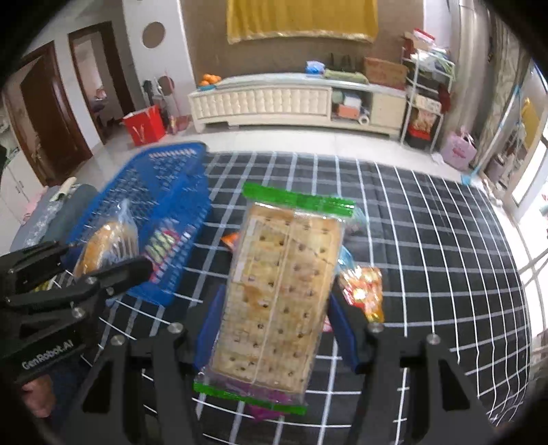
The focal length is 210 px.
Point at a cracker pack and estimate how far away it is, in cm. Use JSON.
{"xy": [281, 291], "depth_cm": 10.0}
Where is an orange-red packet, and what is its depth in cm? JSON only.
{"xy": [363, 291], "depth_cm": 25.9}
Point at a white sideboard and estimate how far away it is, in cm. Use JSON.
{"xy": [274, 99], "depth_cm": 131.3}
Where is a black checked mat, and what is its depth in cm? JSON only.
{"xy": [428, 239], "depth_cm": 30.7}
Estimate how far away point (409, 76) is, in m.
0.949
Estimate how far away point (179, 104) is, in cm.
165.2
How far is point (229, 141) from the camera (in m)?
1.422
